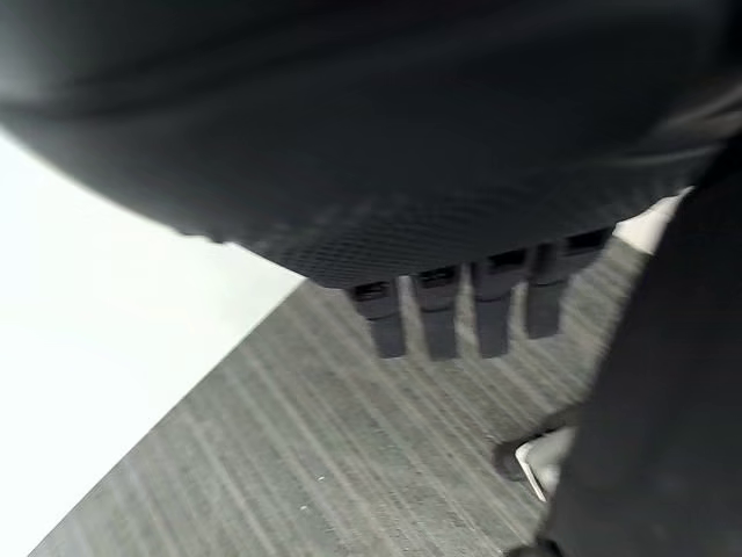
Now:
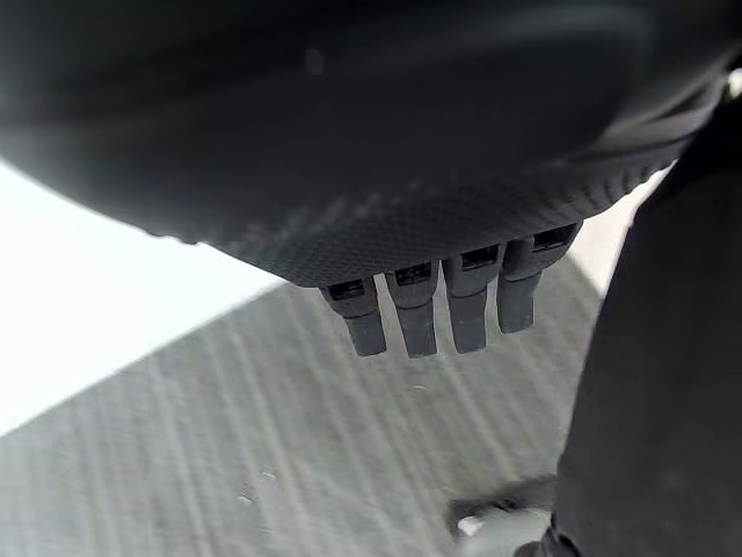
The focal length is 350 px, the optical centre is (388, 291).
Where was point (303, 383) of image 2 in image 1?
[327, 384]
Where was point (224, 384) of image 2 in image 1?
[255, 409]
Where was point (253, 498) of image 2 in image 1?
[310, 503]
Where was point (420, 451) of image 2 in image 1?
[453, 412]
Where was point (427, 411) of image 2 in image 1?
[448, 373]
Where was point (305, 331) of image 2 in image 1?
[315, 336]
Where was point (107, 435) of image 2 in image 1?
[160, 491]
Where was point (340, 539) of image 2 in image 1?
[405, 514]
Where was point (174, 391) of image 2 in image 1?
[210, 430]
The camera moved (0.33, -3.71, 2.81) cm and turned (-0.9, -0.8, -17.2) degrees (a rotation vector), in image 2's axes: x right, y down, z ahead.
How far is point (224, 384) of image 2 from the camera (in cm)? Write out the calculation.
Match in image 1: (255, 409)
Lens distortion: small
Corrected for the turn = (255, 409) rotated by (0.9, 0.8, 17.2) degrees = (233, 359)
Disparity in y = 359 - 384 = -25 px
Pixels from centre = 359 - 291 = 68 px
Depth = (focal length × move down - pixels from centre × move ahead) / disparity = (350 × (-3.71) - 68 × 2.81) / (-25) = (-1298.5 - 191.08) / (-25) = -1489.58 / (-25) = 59.6 cm
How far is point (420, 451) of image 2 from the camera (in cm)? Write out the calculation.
Match in image 1: (453, 412)
Lens distortion: small
Corrected for the turn = (453, 412) rotated by (0.9, 0.8, 17.2) degrees = (420, 421)
Disparity in y = 421 - 451 = -30 px
Pixels from centre = 421 - 291 = 130 px
Depth = (focal length × move down - pixels from centre × move ahead) / disparity = (350 × (-3.71) - 130 × 2.81) / (-30) = (-1298.5 - 365.3) / (-30) = -1663.8 / (-30) = 55.5 cm
